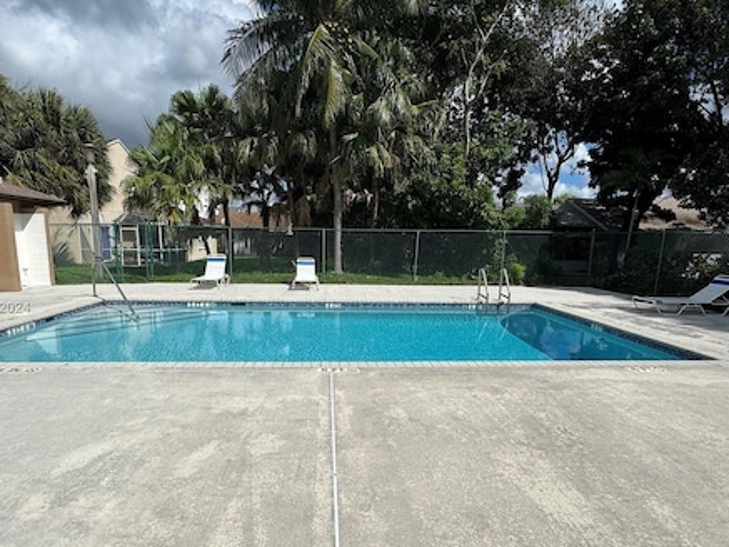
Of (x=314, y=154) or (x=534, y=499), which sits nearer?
(x=534, y=499)

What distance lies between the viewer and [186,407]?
3.82m

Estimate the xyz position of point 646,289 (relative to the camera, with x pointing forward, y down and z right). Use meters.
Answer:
(12.76, 0.49, 7.66)

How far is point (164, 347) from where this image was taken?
7546mm

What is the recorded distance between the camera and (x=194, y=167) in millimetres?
16250

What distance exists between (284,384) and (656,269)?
12.0 meters

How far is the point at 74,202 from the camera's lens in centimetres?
1628

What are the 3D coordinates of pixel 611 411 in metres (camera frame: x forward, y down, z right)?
(3.98, 1.21, 2.14)

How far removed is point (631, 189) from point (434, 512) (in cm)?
1901

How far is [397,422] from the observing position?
3609 mm

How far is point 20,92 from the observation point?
51.6ft

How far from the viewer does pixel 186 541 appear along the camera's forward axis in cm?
212

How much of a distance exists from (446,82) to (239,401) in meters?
17.8

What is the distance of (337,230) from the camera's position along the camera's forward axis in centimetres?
1449

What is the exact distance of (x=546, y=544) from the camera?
7.17ft

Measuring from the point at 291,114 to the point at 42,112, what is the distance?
29.9 feet

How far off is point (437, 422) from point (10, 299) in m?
10.7

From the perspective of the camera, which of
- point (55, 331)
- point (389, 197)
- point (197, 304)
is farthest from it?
point (389, 197)

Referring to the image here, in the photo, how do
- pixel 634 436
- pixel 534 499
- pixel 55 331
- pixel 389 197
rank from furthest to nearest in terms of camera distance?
pixel 389 197
pixel 55 331
pixel 634 436
pixel 534 499

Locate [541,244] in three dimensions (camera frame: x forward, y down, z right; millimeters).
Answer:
(14997, -869, 5632)

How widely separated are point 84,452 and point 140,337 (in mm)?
5591

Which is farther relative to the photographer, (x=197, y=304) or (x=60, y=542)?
(x=197, y=304)

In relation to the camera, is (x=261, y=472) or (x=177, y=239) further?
(x=177, y=239)
